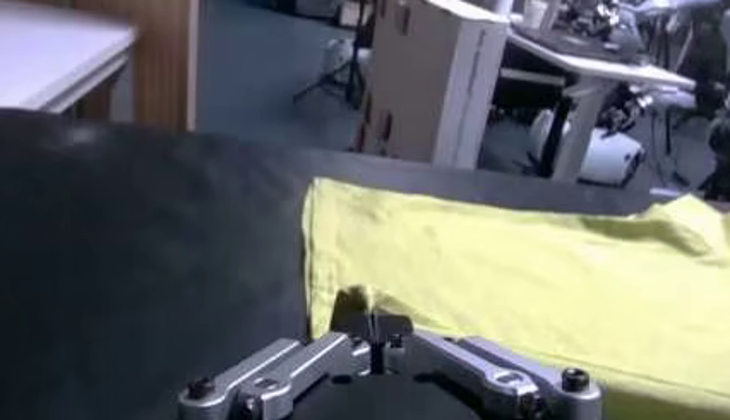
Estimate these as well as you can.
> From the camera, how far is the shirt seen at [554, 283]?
~0.445 m.
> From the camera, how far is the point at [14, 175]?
~0.448 m.
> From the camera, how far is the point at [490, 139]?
~3.398 m.
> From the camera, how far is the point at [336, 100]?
~3.581 m.
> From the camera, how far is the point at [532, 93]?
~3.911 m.
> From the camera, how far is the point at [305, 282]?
~0.394 m.
